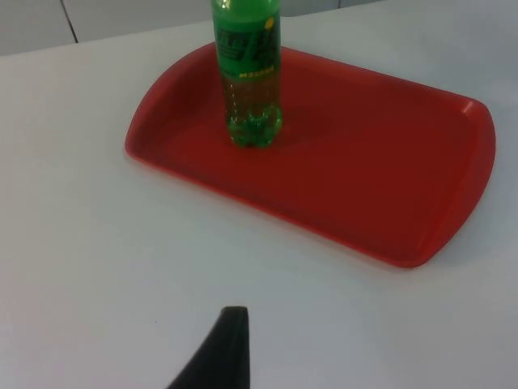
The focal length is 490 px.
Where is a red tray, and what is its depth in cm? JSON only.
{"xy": [378, 162], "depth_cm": 53.6}
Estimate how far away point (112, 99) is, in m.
0.622
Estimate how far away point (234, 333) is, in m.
0.100
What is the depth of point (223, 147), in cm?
55.8
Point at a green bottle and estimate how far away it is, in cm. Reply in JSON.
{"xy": [247, 24], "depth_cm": 43.5}
